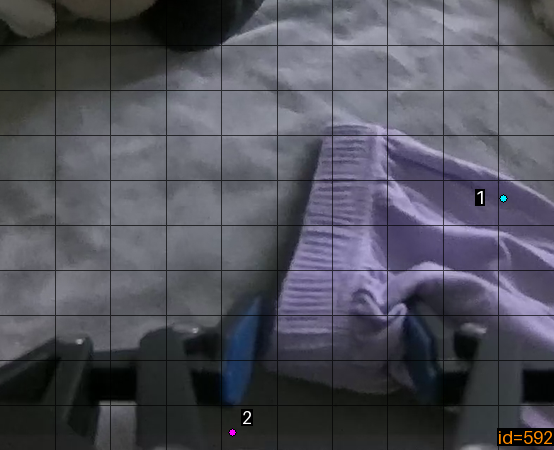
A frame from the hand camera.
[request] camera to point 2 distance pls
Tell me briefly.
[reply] 14.9 cm from the camera.
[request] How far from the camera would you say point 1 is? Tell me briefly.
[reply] Roughly 20.0 cm from the viewpoint.
